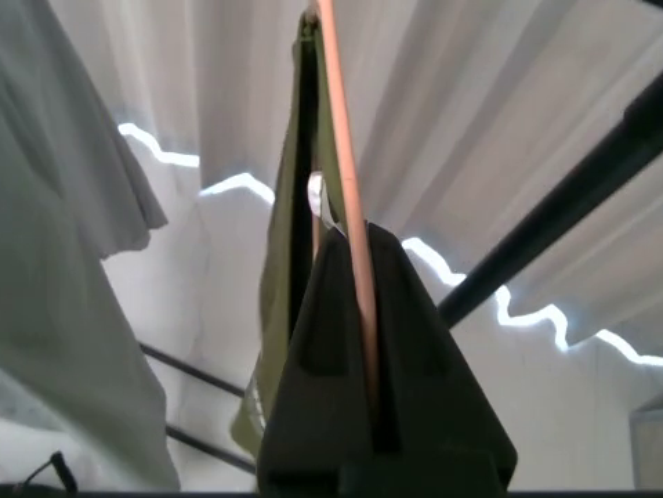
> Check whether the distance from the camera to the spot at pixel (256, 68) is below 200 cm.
Yes.
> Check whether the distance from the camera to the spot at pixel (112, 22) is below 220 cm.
Yes.
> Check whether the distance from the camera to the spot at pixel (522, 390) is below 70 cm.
No.
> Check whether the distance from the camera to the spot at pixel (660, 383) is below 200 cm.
Yes.
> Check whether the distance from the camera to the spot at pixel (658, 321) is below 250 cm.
Yes.
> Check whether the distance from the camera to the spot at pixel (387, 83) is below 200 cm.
Yes.
